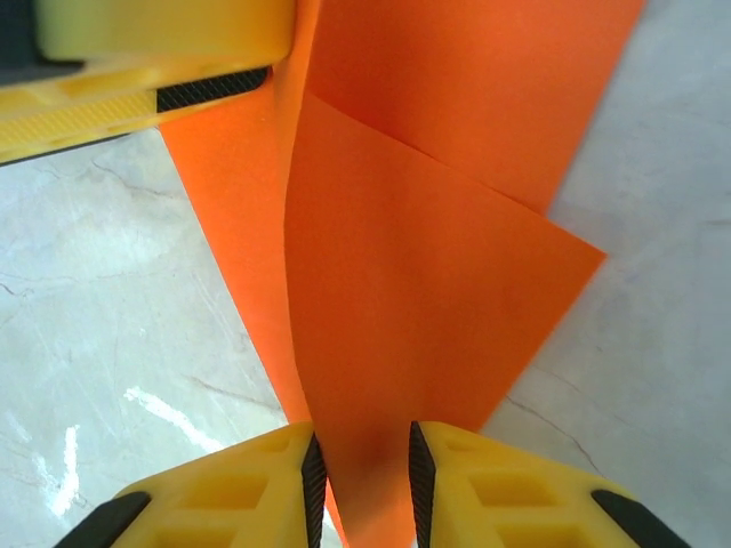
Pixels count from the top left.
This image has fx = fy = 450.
[request] How long is a straight line from the fingertips to the orange sheet at pixel (434, 262) in centimetres?
[reply] roughly 4.1cm
